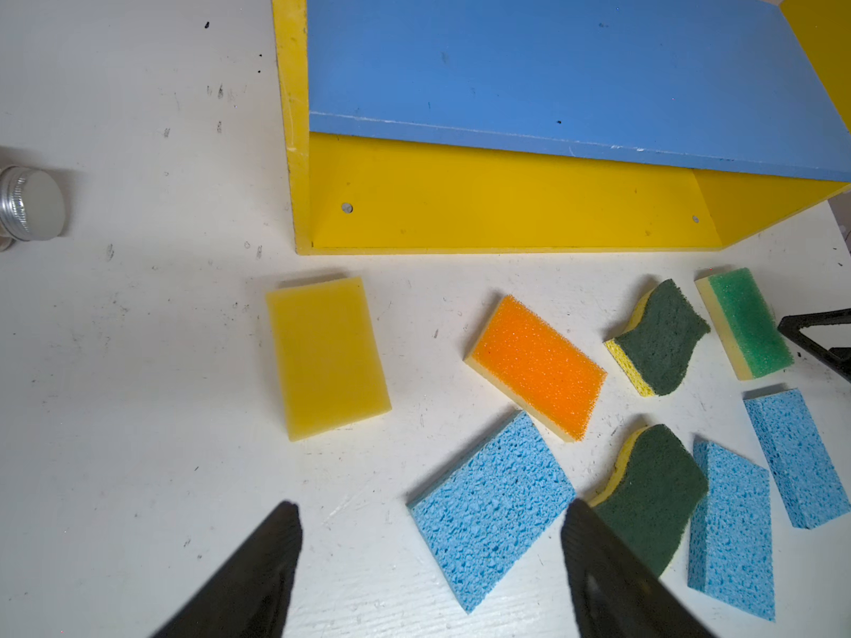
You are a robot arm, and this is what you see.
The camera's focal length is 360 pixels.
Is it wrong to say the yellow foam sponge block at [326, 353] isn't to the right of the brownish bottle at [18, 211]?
Yes

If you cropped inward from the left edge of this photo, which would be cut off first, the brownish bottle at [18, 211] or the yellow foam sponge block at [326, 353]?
The brownish bottle

